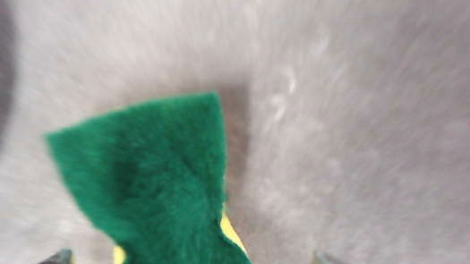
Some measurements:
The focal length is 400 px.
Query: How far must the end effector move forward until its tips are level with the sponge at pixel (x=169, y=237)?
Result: ~18 millimetres
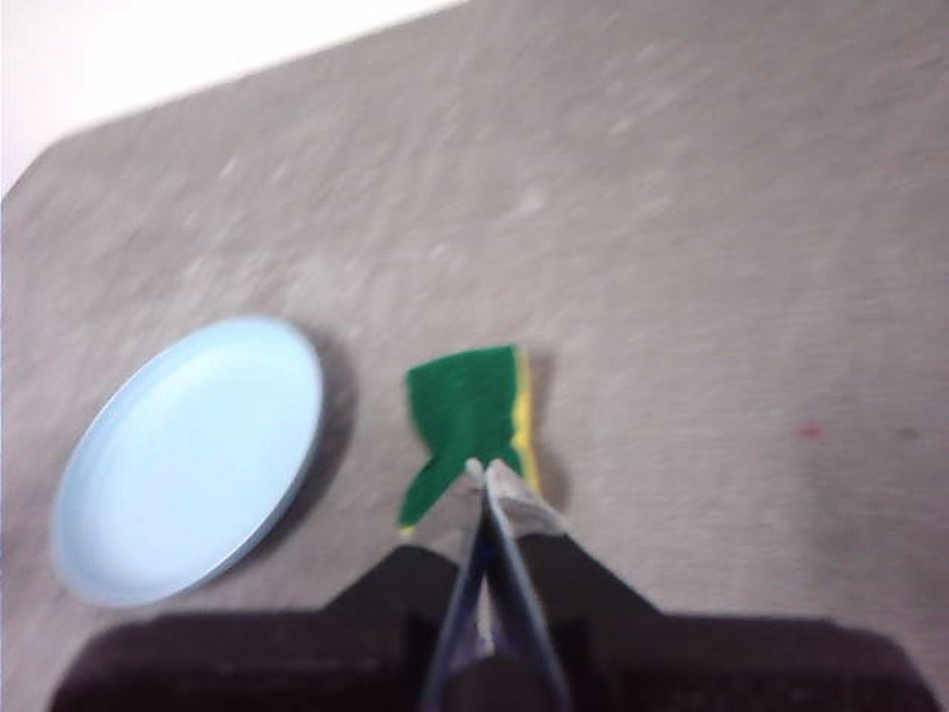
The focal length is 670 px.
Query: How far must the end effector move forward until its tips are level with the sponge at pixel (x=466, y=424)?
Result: ~190 millimetres
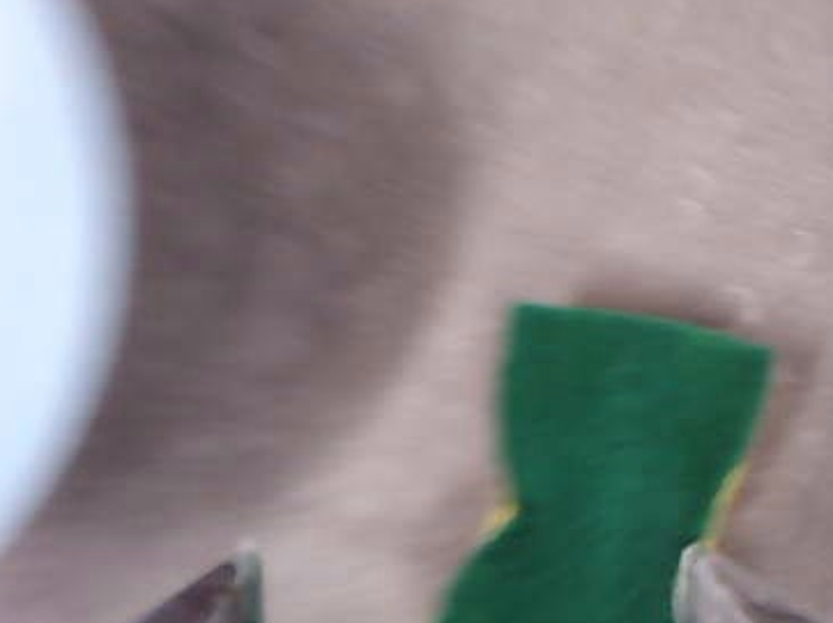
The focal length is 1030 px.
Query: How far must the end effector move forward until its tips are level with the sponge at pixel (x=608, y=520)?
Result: ~105 millimetres
